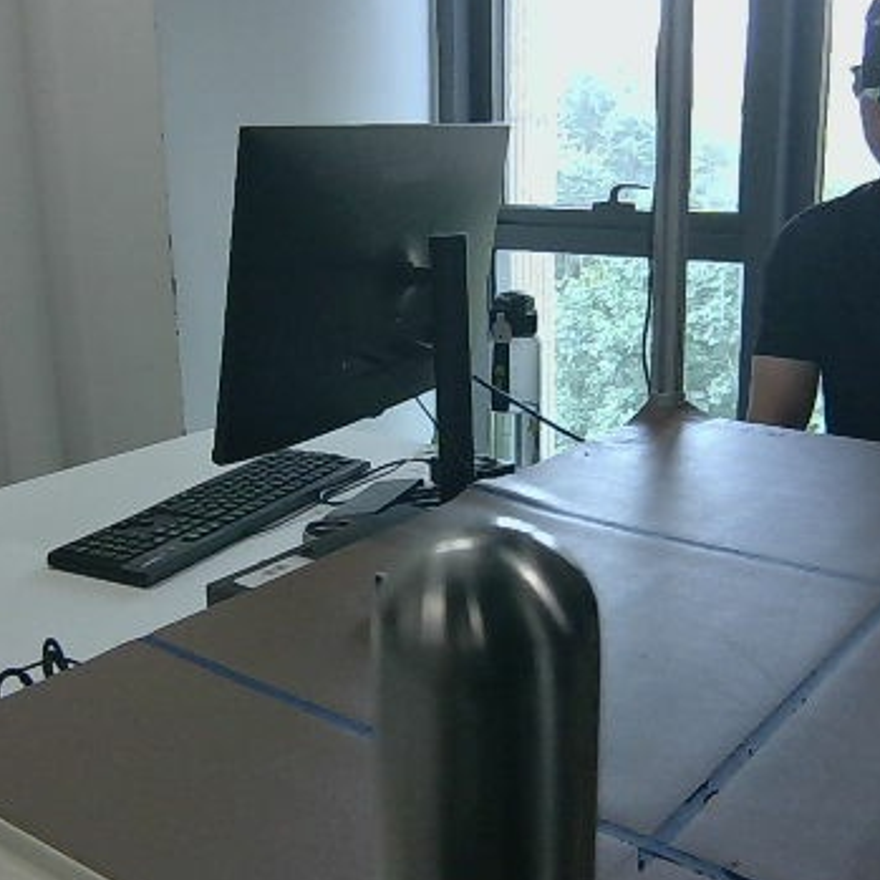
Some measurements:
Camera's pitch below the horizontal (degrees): 15 degrees
